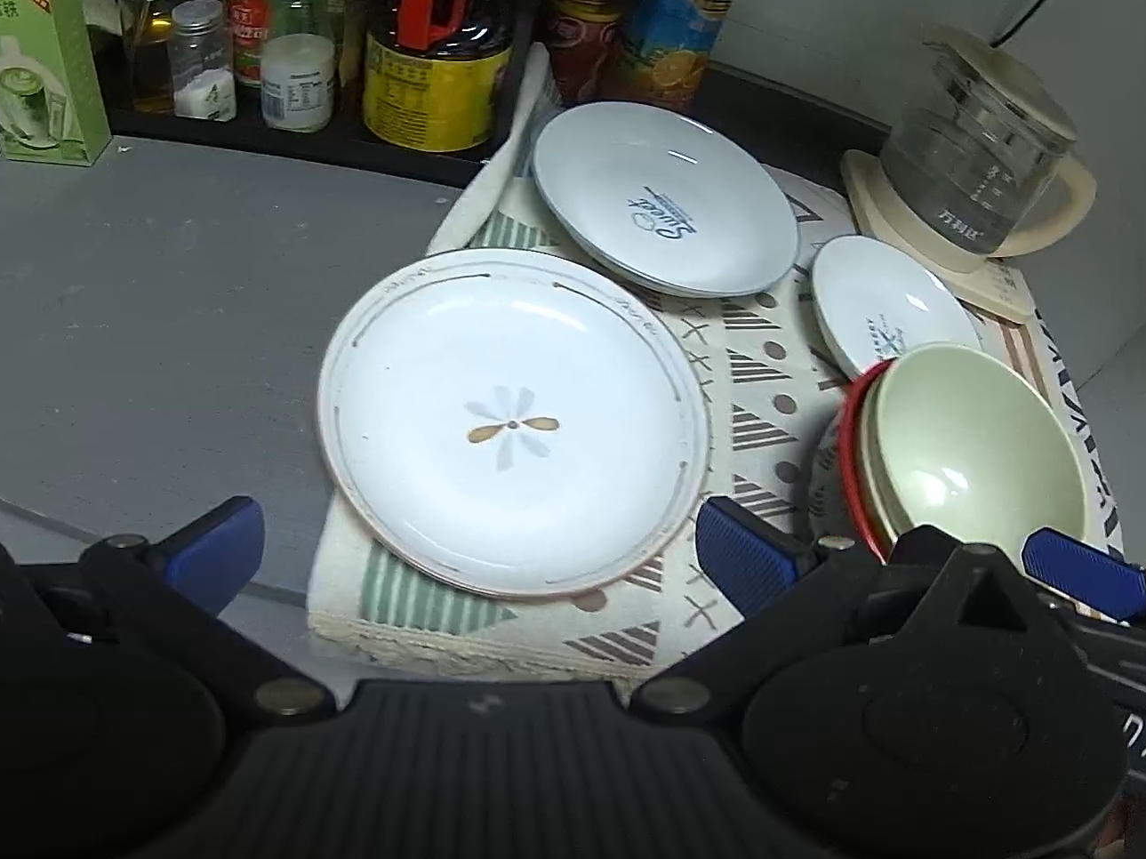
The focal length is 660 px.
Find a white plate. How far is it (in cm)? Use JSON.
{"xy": [512, 419], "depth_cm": 35.7}
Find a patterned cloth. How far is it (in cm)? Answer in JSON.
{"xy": [773, 387], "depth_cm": 40.3}
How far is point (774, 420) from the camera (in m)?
0.388
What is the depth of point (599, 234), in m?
0.456
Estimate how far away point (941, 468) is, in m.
0.331
